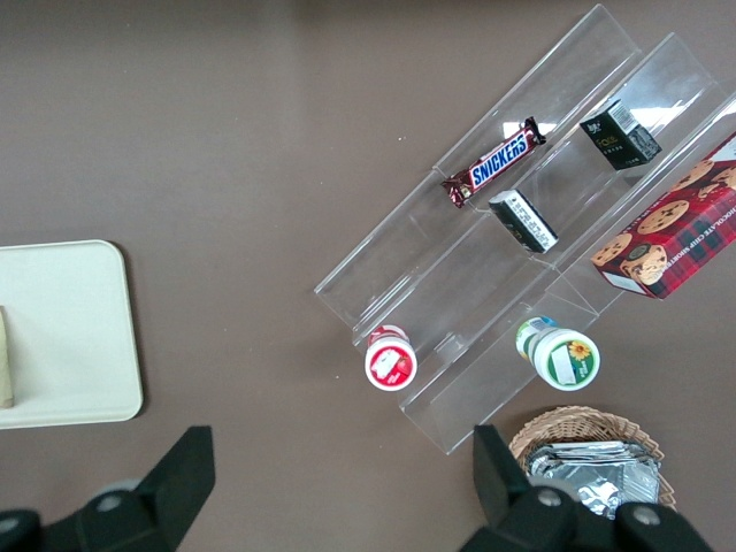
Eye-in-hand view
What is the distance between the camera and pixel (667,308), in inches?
24 inches

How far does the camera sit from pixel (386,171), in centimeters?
61 centimeters

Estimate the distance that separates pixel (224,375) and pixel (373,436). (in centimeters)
22 centimeters

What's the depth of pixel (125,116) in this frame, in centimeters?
61 centimeters

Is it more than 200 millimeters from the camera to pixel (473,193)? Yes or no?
yes

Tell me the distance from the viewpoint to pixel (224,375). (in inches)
25 inches

